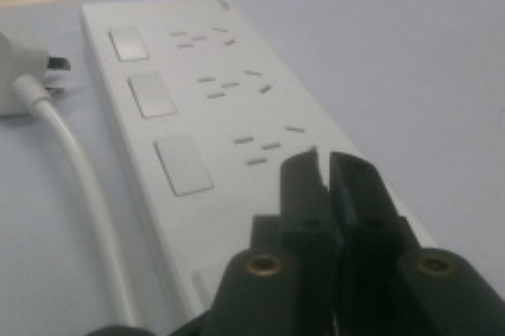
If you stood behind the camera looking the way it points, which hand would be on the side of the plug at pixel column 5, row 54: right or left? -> Left
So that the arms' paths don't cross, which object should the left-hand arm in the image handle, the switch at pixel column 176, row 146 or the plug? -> The plug
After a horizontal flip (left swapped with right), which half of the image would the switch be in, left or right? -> Right
